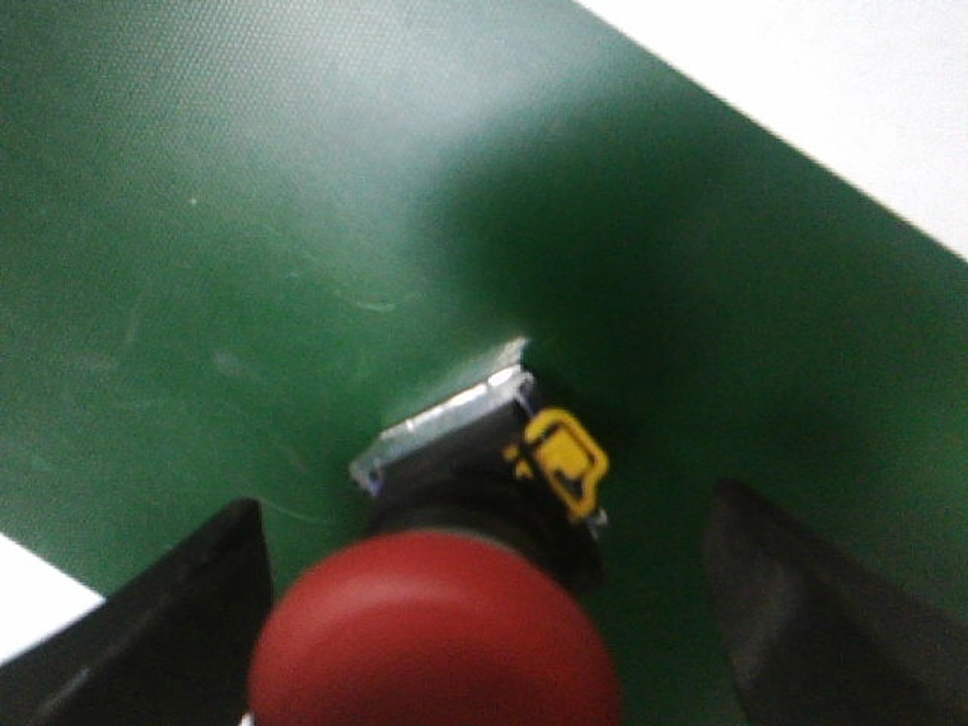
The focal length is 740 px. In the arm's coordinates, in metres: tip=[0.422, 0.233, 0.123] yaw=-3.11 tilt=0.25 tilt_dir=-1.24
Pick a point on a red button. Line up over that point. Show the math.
Red button: at (418, 628)
Spot straight below the gripper: (498, 550)
Offset right in the image ≈ -0.005 m
Offset up in the image ≈ 0.009 m (as if seen from straight overhead; perspective puts the point's pixel below the landing spot)
Image right, in the arm's axes = (cos(yaw), sin(yaw)) = (cos(-3.11), sin(-3.11)) = (-1.000, -0.032)
Image up, in the arm's axes = (-sin(yaw), cos(yaw)) = (0.032, -1.000)
Move = offset right × image right + offset up × image up = -0.005 × (-1.000, -0.032) + 0.009 × (0.032, -1.000) = (0.005, -0.009) m
Goal = tip + move = (0.422, 0.233) + (0.005, -0.009) = (0.427, 0.224) m
Distance to move = √(0.005² + (-0.009)²) = 0.010 m
Lined up before the move (within 0.02 m)? 0.010 < 0.02, so yes
